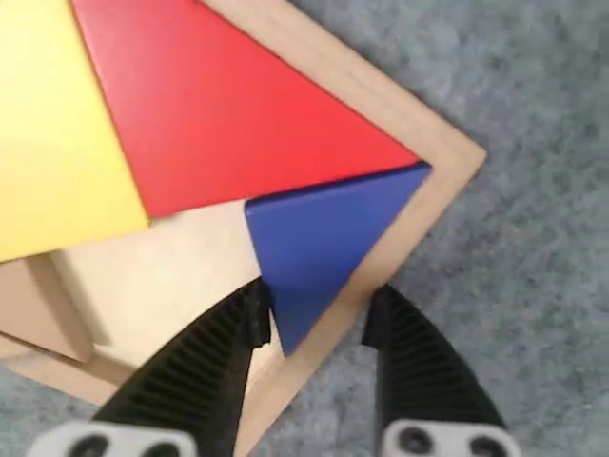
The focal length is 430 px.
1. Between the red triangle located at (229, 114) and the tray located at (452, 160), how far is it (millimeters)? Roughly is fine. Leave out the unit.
58
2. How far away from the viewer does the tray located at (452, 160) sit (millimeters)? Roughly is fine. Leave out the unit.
112
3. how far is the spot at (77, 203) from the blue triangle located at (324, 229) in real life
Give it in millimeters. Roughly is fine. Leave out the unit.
65
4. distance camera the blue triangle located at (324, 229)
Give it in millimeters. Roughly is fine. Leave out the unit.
116
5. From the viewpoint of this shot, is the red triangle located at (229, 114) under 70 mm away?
no
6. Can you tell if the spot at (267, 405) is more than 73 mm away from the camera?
yes
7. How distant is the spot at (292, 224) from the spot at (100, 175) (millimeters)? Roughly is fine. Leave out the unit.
50
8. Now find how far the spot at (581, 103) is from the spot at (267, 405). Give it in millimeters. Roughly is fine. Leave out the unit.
127
